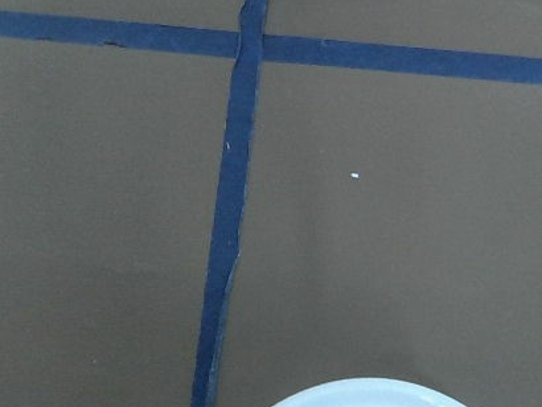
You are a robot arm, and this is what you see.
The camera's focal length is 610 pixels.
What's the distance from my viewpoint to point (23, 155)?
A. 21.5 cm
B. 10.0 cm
A

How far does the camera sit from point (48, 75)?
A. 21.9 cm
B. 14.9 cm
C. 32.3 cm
A

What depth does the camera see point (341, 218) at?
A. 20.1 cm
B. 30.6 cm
A

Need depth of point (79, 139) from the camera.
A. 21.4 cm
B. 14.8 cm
A

